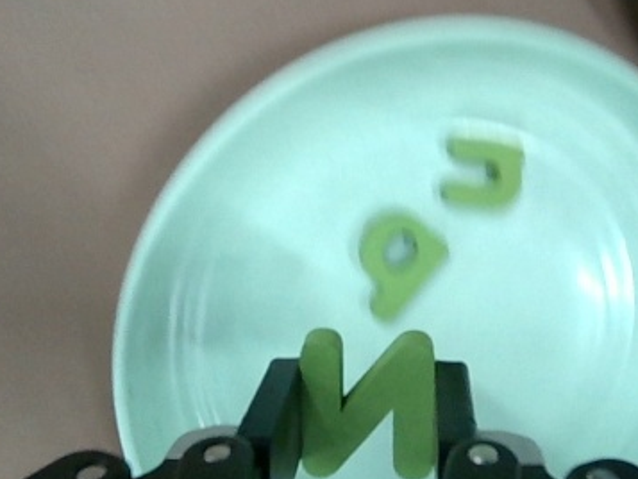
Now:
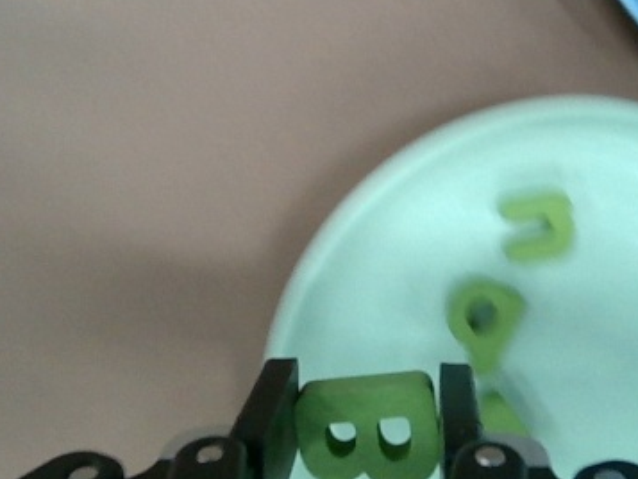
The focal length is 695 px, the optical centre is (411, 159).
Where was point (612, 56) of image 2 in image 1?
[607, 21]
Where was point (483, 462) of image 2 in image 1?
on the gripper
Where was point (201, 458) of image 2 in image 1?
on the gripper
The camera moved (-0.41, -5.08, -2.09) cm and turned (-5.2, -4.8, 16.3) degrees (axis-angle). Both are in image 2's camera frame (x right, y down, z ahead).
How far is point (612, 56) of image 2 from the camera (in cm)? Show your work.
Same point in image 1: (607, 21)
Lens distortion: small
Without the rotation = (607, 21) rotated by (5.2, 4.8, -16.3) degrees = (618, -111)
Parallax in y = -111 - 56 = -167 px
Pixels from centre = -111 - 159 = -270 px
Depth = (focal length · move down - pixels from centre · move ahead) / parallax = (695 · (-5.08) - (-270) · (-2.09)) / (-167) = (-3530.6 - 564.3) / (-167) = -4094.9 / (-167) = 24.5 cm
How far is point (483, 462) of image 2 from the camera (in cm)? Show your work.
Same point in image 1: it moves with the camera, so can't triangulate
Depth ≈ 11.6 cm
